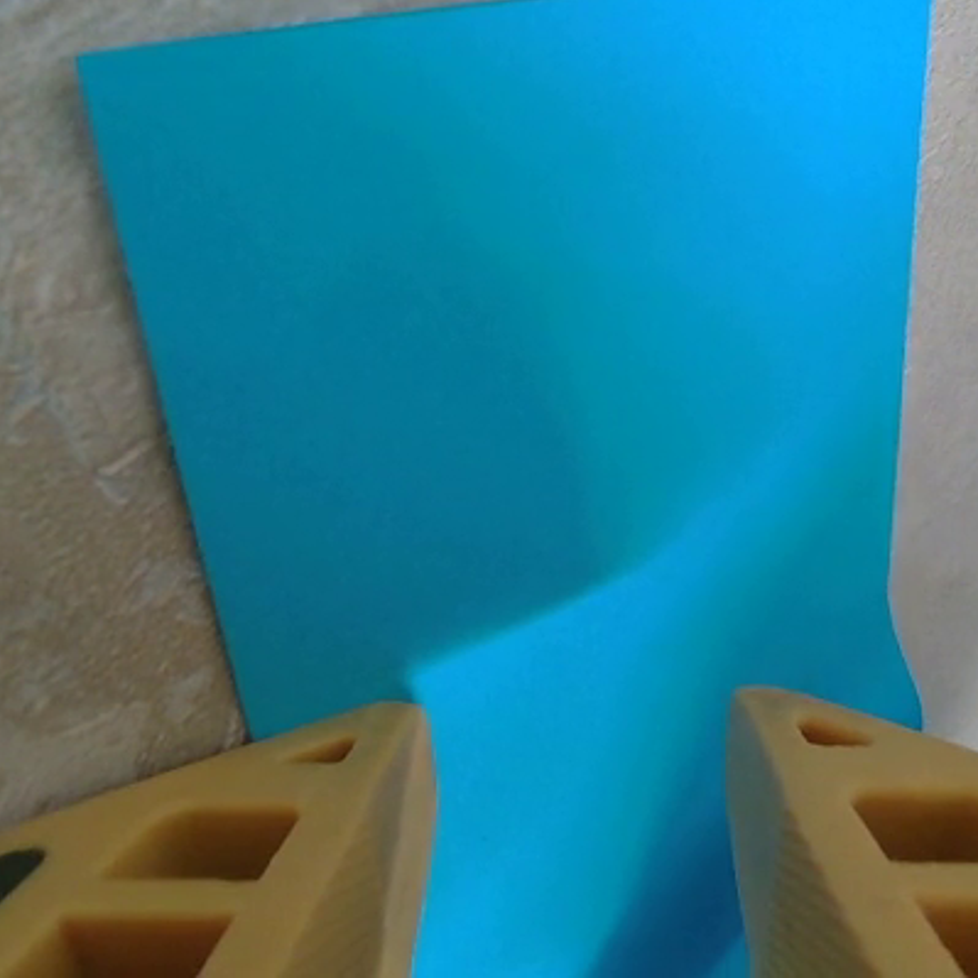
<question>Aligning with the teal paper sheet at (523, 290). Lateral correction? Vertical correction in mm?</question>
<answer>4 mm left and 41 mm up</answer>
<question>Looking down the gripper's axis, how far ahead of the tips is the teal paper sheet in mm?</question>
<answer>About 12 mm</answer>
